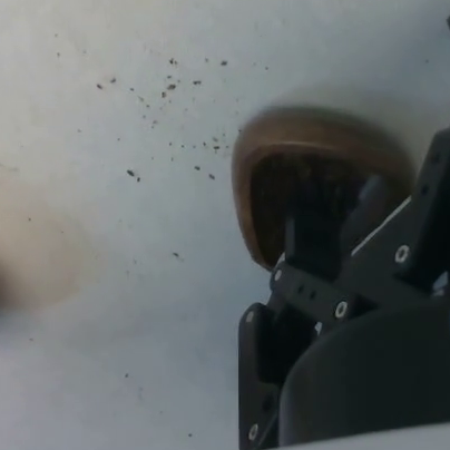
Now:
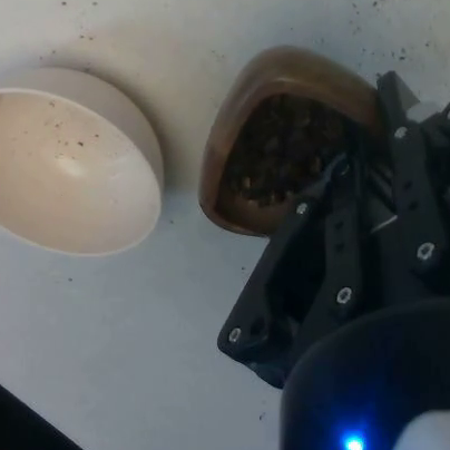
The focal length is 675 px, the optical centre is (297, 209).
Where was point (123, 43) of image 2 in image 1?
out of view
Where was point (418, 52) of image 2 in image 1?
[231, 140]
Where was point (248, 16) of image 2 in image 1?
[25, 124]
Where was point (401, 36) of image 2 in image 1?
[205, 125]
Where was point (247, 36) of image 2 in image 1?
[32, 145]
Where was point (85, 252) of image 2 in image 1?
out of view
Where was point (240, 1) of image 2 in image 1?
[8, 111]
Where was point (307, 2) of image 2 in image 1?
[85, 103]
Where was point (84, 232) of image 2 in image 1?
out of view
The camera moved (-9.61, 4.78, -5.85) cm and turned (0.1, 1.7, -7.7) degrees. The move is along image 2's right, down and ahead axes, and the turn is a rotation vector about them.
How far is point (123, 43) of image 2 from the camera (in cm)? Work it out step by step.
In image 1: out of view, so can't triangulate
Depth by eye: about 37.4 cm
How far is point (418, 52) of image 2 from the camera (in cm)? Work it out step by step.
In image 1: (231, 140)
Lens distortion: small
Corrected for the turn = (231, 140) rotated by (-0.1, -1.7, 7.7) degrees = (221, 131)
Parallax in x = 221 - 418 = -197 px
Pixels from centre = 221 - 297 = -76 px
Depth = (focal length * move right - pixels from centre * move ahead) / parallax = (675 * (-9.61) - (-76) * (-5.85)) / (-197) = (-6486.75 - 444.6) / (-197) = -6931.35 / (-197) = 35.2 cm
